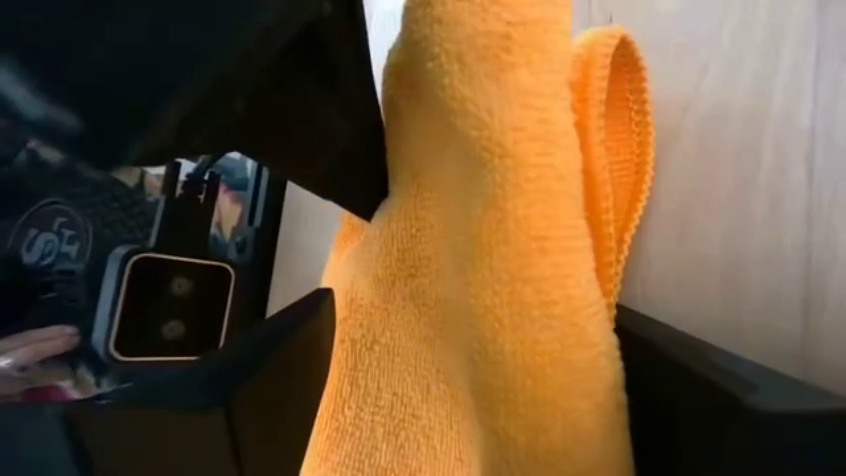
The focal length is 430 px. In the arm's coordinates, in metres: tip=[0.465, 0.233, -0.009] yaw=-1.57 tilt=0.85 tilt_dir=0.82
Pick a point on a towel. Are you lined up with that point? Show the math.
Towel: at (489, 291)
Spot straight below the gripper: (464, 312)
Offset right in the image ≈ 0.020 m
Offset up in the image ≈ 0.003 m
Image right, in the arm's axes = (cos(yaw), sin(yaw)) = (cos(-1.57), sin(-1.57)) = (0.001, -1.000)
Image up, in the arm's axes = (-sin(yaw), cos(yaw)) = (1.000, 0.001)
Move = offset right · image right + offset up · image up = 0.020 · (0.001, -1.000) + 0.003 · (1.000, 0.001) = (0.003, -0.020) m
Goal = tip + move = (0.465, 0.233) + (0.003, -0.020) = (0.468, 0.213) m
Distance to move = √(0.003² + (-0.020)²) = 0.02022 m
Lined up (within 0.02 m)? 0.02022 ≥ 0.02, so no
